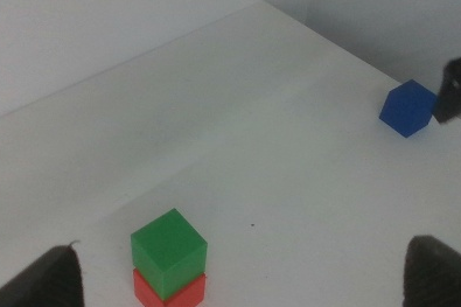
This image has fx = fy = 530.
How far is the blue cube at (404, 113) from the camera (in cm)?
70.3
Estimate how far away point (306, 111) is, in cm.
76.3
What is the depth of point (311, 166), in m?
0.688
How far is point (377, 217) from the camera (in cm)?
64.0
